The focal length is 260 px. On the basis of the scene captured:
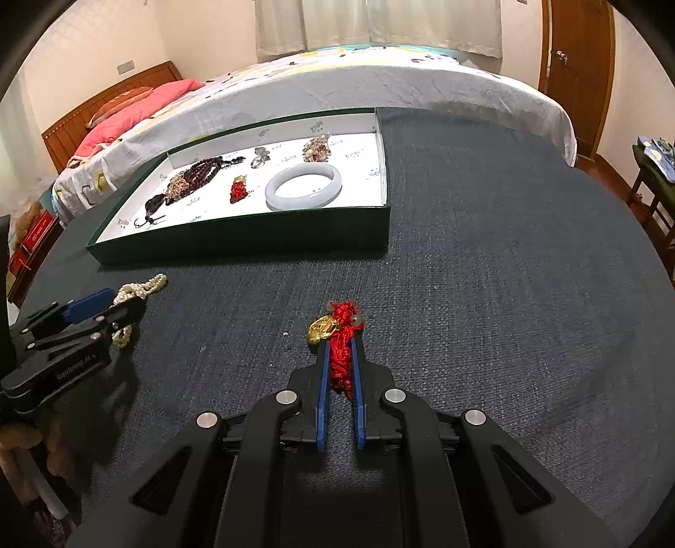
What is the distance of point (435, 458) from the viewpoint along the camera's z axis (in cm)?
5.0

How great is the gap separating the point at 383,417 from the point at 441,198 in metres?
0.184

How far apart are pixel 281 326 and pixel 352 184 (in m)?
0.141

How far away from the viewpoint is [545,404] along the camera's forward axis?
0.092m

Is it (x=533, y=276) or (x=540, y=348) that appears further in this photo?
(x=533, y=276)

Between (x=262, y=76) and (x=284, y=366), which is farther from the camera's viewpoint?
(x=262, y=76)

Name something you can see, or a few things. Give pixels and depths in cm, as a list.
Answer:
- red tassel charm [340, 337]: 12.6 cm

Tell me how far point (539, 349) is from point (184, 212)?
32.5cm

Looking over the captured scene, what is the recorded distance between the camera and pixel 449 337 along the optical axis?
126mm

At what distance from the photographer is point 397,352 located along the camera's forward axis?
12.6 cm

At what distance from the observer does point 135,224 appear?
0.245 m

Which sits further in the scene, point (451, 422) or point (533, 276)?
point (533, 276)

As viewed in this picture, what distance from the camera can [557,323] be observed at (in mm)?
118

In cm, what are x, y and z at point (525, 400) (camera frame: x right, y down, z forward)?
(9.4, 6.0, 9.7)

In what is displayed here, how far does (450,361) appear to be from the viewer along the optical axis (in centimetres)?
11.9

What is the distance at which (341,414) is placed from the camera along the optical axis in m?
0.110

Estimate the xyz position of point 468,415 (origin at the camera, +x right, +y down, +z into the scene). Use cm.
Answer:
(3.8, 4.0, 6.4)

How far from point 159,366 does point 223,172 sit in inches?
9.34
